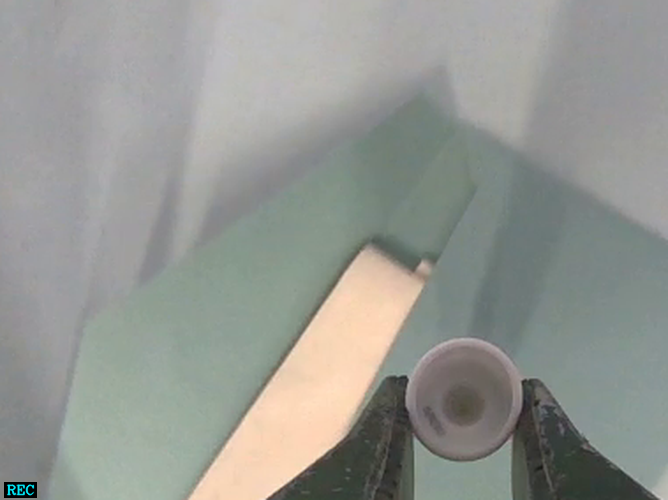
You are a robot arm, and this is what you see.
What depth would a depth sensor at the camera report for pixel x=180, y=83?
Around 0.274 meters.
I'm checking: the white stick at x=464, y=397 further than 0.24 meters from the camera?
No.
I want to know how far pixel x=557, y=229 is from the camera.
Around 0.220 meters.
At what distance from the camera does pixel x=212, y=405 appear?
Around 0.239 meters.
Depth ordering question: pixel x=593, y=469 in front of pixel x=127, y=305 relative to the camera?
Yes.
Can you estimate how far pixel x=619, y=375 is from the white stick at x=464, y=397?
Around 0.099 meters.
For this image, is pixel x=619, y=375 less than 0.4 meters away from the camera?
Yes.
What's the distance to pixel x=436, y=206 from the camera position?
Around 0.234 meters.
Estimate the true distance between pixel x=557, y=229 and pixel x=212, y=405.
Around 0.118 meters.
